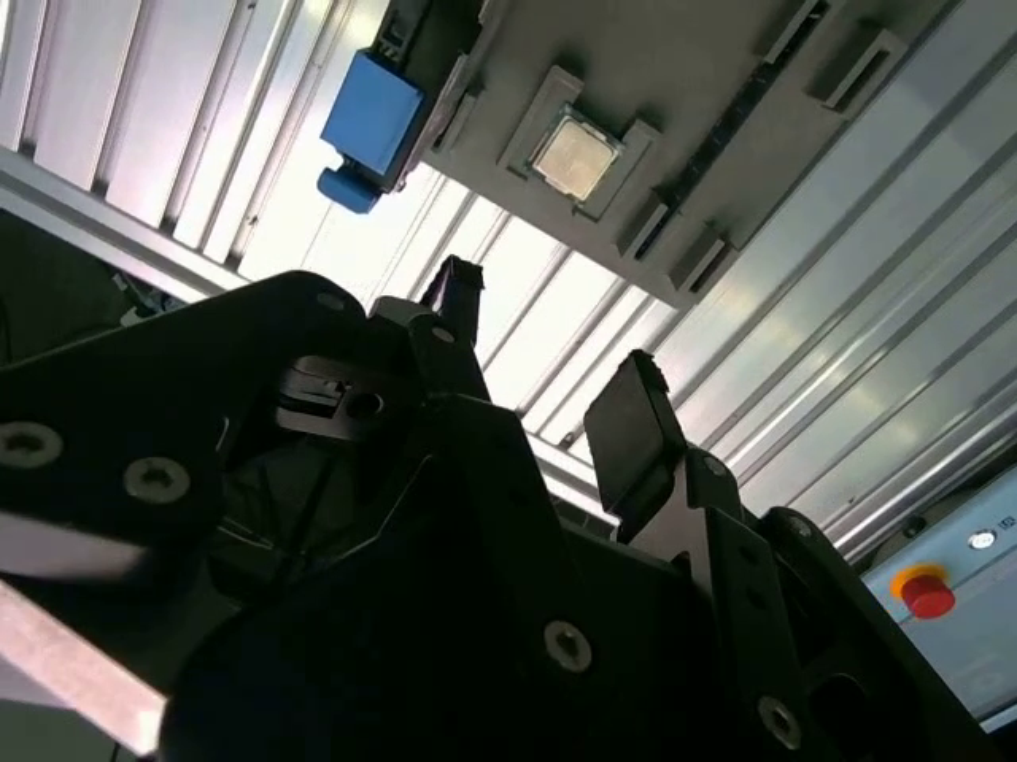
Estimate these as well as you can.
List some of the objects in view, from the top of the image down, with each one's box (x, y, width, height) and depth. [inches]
blue plastic block: [321, 51, 102, 124], 6.8 in
blue plastic block: [316, 168, 64, 46], 7.1 in
red emergency stop button: [901, 573, 54, 46], 16.0 in

